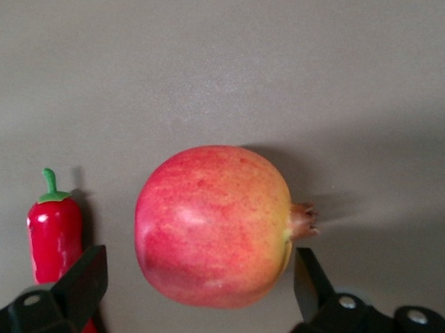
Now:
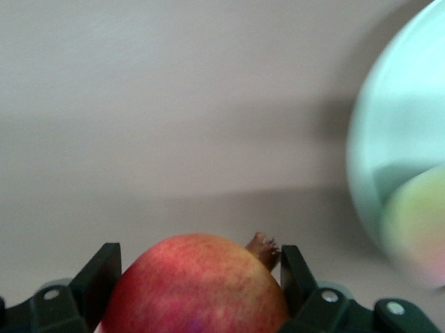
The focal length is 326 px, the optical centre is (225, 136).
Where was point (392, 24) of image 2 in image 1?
out of view
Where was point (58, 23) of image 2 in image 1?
[276, 1]
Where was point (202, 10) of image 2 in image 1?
out of view
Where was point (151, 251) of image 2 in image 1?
moved
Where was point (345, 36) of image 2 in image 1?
out of view
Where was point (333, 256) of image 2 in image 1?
out of view
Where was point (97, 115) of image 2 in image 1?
[349, 113]
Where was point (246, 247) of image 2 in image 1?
moved
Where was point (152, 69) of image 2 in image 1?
[430, 27]
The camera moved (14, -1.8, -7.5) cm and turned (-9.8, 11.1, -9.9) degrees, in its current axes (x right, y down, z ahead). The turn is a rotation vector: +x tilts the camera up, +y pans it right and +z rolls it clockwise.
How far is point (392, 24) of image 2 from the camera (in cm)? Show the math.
Match in image 1: out of view, so can't triangulate
Depth ≈ 22.3 cm
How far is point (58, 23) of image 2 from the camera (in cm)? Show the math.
Match in image 1: (276, 1)
Lens distortion: small
Without the rotation = (276, 1) rotated by (9.8, -11.1, 9.9) degrees = (243, -60)
Disparity in x = 243 - 58 = 185 px
Pixels from centre = 243 - 225 = 18 px
Depth = (focal length * move right - pixels from centre * move ahead) / disparity = (326 * 14 - 18 * (-7.5)) / 185 = (4564 - (-135)) / 185 = 4699 / 185 = 25.4 cm
